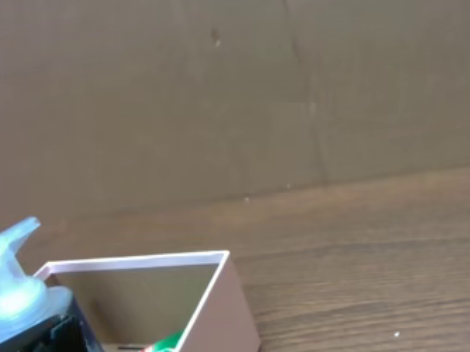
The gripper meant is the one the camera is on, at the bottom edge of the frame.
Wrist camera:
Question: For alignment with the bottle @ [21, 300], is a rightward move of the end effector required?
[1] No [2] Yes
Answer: 1

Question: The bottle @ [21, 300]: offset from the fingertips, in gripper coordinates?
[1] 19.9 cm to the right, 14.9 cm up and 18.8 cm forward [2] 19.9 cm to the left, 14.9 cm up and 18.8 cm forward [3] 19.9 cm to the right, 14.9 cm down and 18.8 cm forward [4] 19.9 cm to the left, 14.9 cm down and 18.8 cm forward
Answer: 4

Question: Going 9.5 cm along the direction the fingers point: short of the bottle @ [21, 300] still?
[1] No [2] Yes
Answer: 2

